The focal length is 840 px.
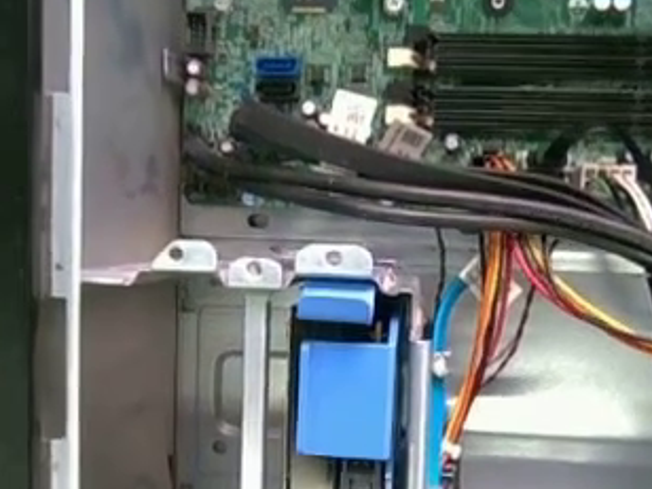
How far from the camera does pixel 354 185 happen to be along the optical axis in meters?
0.258

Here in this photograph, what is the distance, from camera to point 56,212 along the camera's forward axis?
184mm

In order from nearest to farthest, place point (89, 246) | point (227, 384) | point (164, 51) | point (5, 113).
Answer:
1. point (5, 113)
2. point (89, 246)
3. point (164, 51)
4. point (227, 384)

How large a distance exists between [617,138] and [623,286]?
0.210ft

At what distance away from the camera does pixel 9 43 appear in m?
0.179

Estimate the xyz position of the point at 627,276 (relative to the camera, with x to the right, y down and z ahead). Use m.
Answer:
(0.121, 0.013, 0.333)

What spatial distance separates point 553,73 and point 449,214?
0.304ft

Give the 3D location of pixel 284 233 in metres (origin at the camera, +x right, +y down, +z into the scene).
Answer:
(-0.017, -0.004, 0.341)

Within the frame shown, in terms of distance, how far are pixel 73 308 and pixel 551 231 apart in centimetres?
14.7

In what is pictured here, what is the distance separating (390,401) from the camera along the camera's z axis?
187 millimetres

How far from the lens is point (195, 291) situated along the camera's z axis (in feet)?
1.149

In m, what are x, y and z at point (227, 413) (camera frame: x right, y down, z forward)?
(-0.041, 0.071, 0.349)

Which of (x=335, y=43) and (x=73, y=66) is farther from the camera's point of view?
(x=335, y=43)

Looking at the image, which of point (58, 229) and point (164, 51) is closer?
point (58, 229)

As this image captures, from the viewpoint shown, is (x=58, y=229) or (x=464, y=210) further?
(x=464, y=210)

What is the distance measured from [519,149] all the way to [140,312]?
15.3cm

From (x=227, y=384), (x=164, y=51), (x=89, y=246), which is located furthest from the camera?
(x=227, y=384)

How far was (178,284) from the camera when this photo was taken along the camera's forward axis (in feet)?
1.150

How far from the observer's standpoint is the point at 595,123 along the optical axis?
1.007 feet

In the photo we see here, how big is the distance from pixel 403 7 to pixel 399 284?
16.1 centimetres

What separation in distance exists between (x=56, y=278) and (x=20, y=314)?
1.1 centimetres

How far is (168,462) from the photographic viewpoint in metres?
0.331

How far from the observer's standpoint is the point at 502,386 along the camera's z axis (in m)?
0.339
